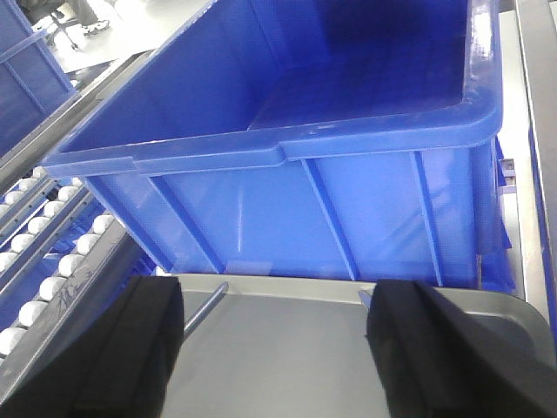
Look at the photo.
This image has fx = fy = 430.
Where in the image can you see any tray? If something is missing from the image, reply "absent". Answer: (278, 357)
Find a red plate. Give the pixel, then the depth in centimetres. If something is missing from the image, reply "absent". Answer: absent
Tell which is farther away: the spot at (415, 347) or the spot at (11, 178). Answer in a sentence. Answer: The spot at (11, 178), it's more distant.
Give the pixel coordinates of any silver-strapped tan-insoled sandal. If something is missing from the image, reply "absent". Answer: absent
